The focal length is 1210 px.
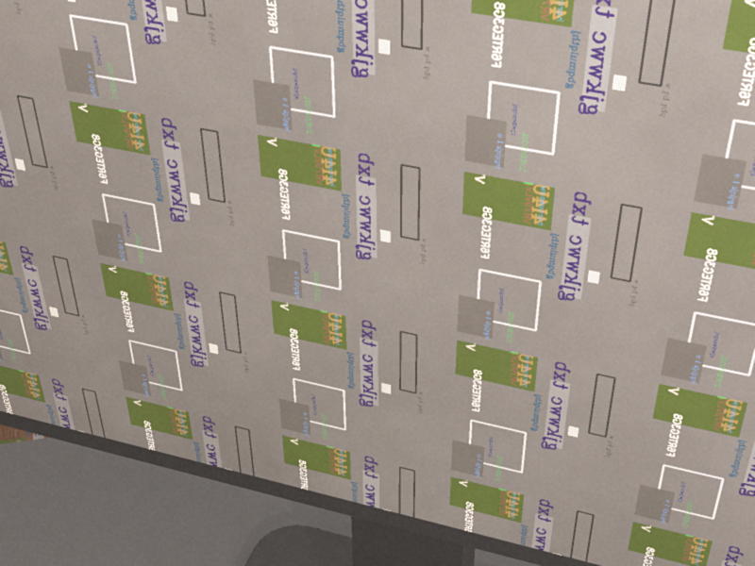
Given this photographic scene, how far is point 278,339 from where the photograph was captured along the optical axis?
1.637ft

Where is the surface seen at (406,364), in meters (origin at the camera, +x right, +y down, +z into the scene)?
(0.012, 0.033, 0.484)

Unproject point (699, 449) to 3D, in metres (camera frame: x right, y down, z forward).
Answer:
(0.123, 0.063, 0.460)

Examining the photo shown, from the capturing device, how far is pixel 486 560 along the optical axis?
70.7 centimetres

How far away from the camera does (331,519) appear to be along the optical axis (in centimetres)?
73.2

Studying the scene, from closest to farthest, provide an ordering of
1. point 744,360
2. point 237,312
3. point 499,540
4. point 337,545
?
point 744,360, point 237,312, point 499,540, point 337,545

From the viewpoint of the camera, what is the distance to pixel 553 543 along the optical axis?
520 mm

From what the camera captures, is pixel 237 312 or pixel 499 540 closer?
pixel 237 312

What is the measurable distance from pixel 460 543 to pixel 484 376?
10.5 cm

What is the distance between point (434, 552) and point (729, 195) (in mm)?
250

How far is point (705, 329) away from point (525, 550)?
153 millimetres

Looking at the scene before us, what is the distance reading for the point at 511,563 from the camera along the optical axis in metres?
0.705

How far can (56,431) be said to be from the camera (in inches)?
23.24

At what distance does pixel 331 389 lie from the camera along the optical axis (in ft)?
1.662

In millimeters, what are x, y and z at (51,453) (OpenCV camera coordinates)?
(-210, 109, 776)

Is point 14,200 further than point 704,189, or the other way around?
point 14,200

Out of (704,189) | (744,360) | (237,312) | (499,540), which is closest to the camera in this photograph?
(704,189)

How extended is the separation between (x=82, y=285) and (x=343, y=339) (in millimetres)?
119

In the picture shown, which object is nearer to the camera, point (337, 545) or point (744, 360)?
point (744, 360)

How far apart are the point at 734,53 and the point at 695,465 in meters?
0.175

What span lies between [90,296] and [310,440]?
11.4cm

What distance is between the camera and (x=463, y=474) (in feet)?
1.678

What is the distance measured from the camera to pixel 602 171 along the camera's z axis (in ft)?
1.312
